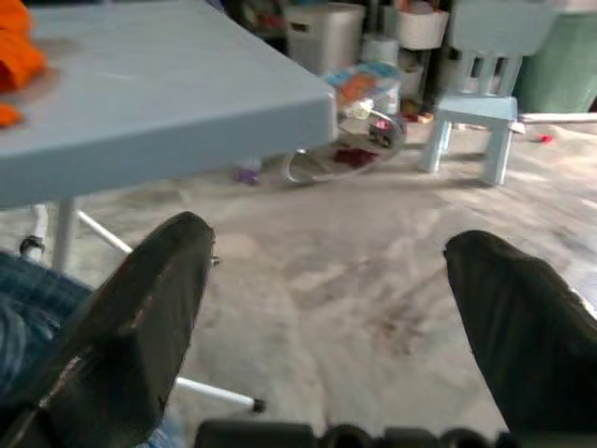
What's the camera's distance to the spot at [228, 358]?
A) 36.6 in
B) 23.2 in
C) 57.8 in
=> A)
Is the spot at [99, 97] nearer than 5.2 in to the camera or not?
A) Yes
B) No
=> B)
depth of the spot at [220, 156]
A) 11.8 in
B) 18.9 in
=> A)
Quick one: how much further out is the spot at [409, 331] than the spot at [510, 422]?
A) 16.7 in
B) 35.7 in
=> B)
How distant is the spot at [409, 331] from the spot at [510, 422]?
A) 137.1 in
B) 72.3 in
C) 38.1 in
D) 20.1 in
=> C)
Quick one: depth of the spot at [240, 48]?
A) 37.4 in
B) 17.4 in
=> B)
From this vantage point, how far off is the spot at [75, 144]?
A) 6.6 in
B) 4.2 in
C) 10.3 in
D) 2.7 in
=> C)
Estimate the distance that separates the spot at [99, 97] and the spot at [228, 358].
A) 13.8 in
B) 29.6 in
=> B)
